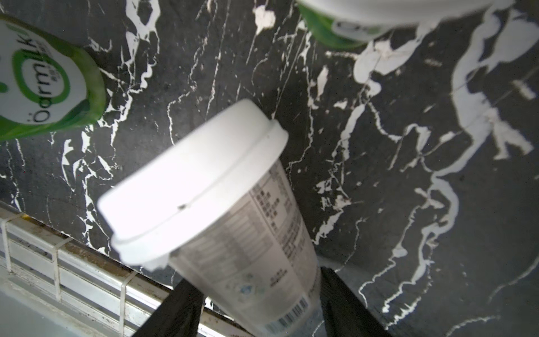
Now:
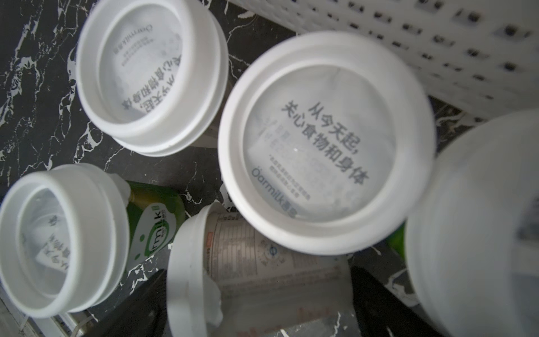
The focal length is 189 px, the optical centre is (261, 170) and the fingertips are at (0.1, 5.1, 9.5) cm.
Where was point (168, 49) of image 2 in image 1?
out of view
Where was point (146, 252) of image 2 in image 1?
[23, 89]
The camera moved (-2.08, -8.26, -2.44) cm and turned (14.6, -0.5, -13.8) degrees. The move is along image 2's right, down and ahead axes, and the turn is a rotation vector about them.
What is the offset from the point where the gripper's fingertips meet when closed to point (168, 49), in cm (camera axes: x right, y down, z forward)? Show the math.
Same point in image 1: out of view, so can't triangulate
Depth by eye ~ 8.4 cm
Right of the camera ~ -4.2 cm
Down from the camera ~ -5.1 cm
Offset = (right, down, depth) - fingertips = (-4.2, -5.1, 8.4) - (0.1, 5.1, 9.5) = (-4.3, -10.2, -1.1) cm
Is that point where the fingertips would close? no
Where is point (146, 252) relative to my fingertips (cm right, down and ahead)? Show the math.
Same point in image 1: (23, 89)
Lens distortion: small
Corrected for the turn = (23, 89) rotated by (-14.6, 0.5, 13.8) degrees = (69, 95)
Parallax in y = 95 - 252 = -157 px
Pixels from centre = 95 - 170 = -75 px
Depth = (focal length * move down - pixels from centre * move ahead) / parallax = (189 * (-8.26) - (-75) * (-2.44)) / (-157) = (-1561.14 - 183) / (-157) = -1744.14 / (-157) = 11.1 cm
Right of the camera ~ -6.8 cm
Down from the camera ~ 4.5 cm
Offset = (right, down, depth) - fingertips = (-6.8, 4.5, 11.1) - (0.1, 5.1, 9.5) = (-6.9, -0.6, 1.6) cm
Is that point where the fingertips would close? no
